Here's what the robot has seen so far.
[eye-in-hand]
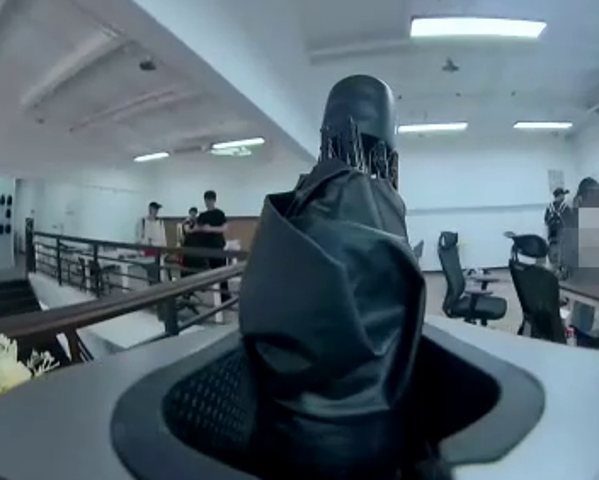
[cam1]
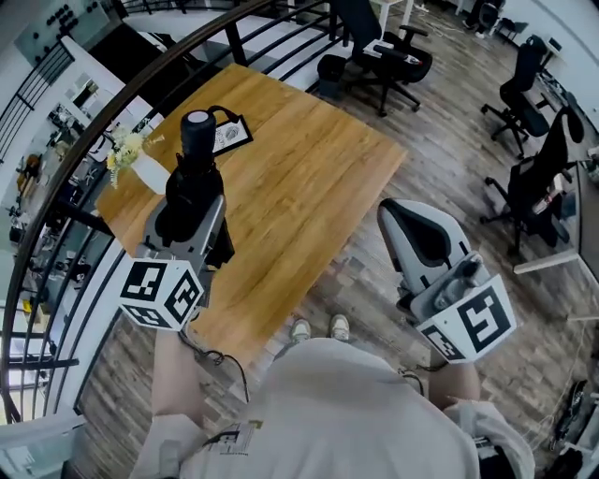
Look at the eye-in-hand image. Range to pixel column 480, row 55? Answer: It's about 2.59 metres away.
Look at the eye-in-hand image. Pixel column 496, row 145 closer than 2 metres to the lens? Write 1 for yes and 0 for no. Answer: 0
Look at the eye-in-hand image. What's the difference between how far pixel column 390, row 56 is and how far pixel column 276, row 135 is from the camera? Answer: The gap is 0.48 metres.
